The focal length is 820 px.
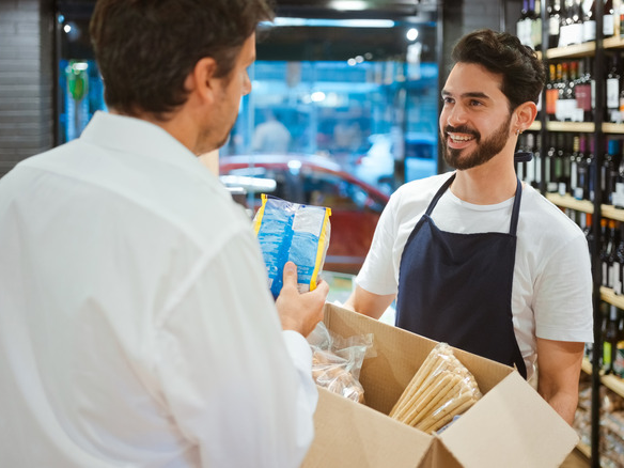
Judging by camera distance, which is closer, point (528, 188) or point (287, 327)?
point (287, 327)

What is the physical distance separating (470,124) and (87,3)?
4.41 meters

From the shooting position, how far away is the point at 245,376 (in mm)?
970

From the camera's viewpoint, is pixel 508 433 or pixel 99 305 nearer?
pixel 99 305

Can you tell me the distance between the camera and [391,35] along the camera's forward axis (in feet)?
20.9

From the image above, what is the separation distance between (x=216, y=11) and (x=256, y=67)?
18.8ft

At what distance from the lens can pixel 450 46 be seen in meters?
5.85

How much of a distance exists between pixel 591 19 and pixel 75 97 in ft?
12.0

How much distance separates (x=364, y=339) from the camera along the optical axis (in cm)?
166

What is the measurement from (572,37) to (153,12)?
3.59 metres

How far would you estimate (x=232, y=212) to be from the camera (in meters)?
1.00

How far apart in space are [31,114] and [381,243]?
4011mm

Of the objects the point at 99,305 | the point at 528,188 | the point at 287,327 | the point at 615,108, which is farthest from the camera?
the point at 615,108

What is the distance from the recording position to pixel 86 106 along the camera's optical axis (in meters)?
6.08

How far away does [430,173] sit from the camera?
6.45 metres

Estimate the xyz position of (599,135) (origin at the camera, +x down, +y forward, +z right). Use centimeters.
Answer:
(-47, 396, 137)

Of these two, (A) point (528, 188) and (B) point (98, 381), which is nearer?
(B) point (98, 381)

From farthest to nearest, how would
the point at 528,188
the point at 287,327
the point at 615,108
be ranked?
the point at 615,108 → the point at 528,188 → the point at 287,327

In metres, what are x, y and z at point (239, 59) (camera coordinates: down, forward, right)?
(-0.24, 1.12, -0.10)

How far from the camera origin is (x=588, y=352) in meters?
4.37

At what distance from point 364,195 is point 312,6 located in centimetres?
165

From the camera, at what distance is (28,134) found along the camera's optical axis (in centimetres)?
552

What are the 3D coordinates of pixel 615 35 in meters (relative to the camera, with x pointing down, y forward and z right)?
(-0.91, 3.83, 1.40)
